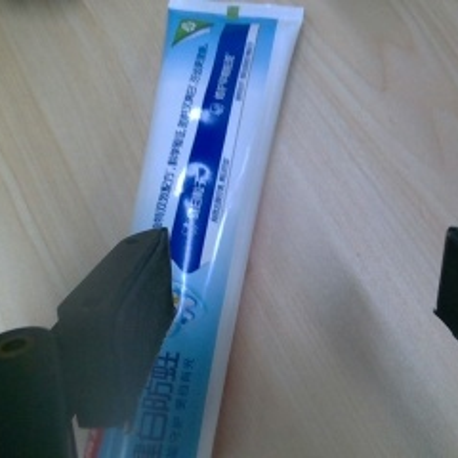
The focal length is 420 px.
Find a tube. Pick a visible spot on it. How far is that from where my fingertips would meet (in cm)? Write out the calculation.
Where the fingertips would meet: at (301, 252), depth ≈ 11.2 cm
Tube: at (231, 41), depth ≈ 16.6 cm
Ahead = object depth − fingertip depth = 16.6 − 11.2 = 5.4 cm
Right of the fingertips ≈ -2.3 cm
Down from the fingertips ≈ -8.2 cm
Distance = √(ahead² + right² + down²) = √(5.4² + (-2.3)² + (-8.2)²) = 10.1 cm
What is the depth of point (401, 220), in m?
0.162
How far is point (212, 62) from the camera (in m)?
0.161
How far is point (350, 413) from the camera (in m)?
0.148
